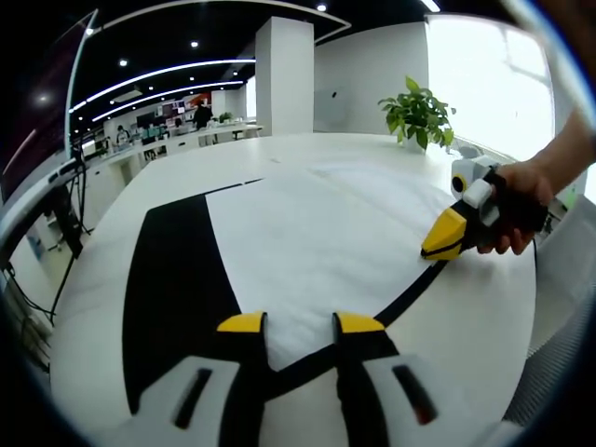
Is pixel x=365, y=71 or is pixel x=252, y=306 the farther one from the camera? Tell me briefly. Answer: pixel x=365, y=71
Report the depth value at pixel x=339, y=71. Answer in a sentence. Answer: It's 8.8 ft away.
Which one is farther, camera-wise: pixel x=320, y=62 or pixel x=401, y=316? Answer in a sentence. Answer: My answer is pixel x=320, y=62.
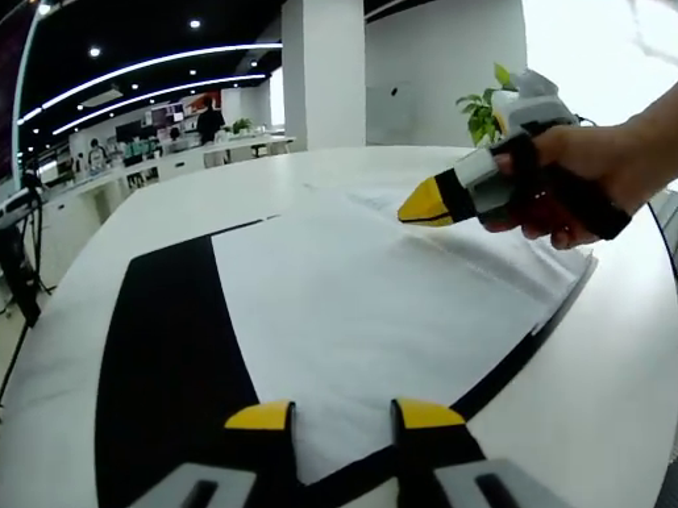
Is pixel x=466, y=109 or is pixel x=195, y=132 the farther one from the camera? Tell me briefly. Answer: pixel x=195, y=132
Report the depth value at pixel x=236, y=79. Answer in a sentence. Answer: It's 18.4 ft away.
Which one is farther, camera-wise: pixel x=294, y=73 or pixel x=395, y=282? Answer in a sentence. Answer: My answer is pixel x=294, y=73.
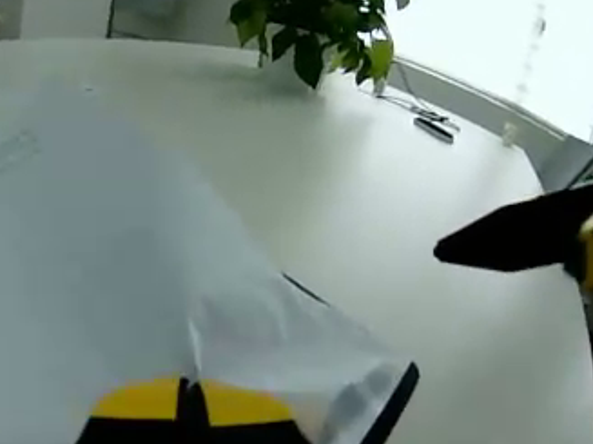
Is pixel x=463, y=363 or is pixel x=265, y=321 the farther one from the camera? Tell me briefly. Answer: pixel x=463, y=363
Report the depth value at pixel x=231, y=372. Answer in a sentence. Answer: It's 0.4 ft away.
Which one is farther, camera-wise: pixel x=33, y=314 or pixel x=184, y=214? Answer in a sentence. Answer: My answer is pixel x=184, y=214.
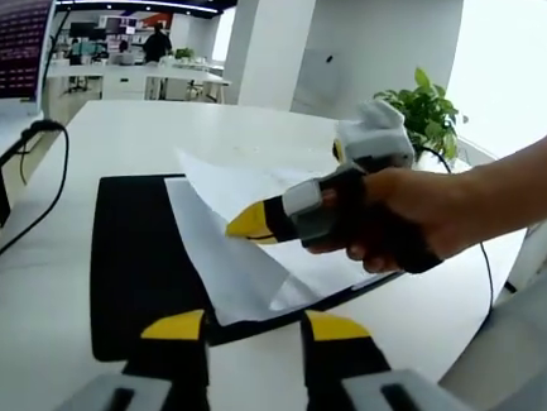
Is pixel x=167, y=223 or is pixel x=312, y=47 the farther one from the camera? Tell me briefly. Answer: pixel x=312, y=47
Report the depth value at pixel x=128, y=310. Answer in a sentence. Answer: It's 0.7 ft away.
Which one is farther, camera-wise: pixel x=384, y=199 or pixel x=322, y=104? Answer in a sentence. Answer: My answer is pixel x=322, y=104.
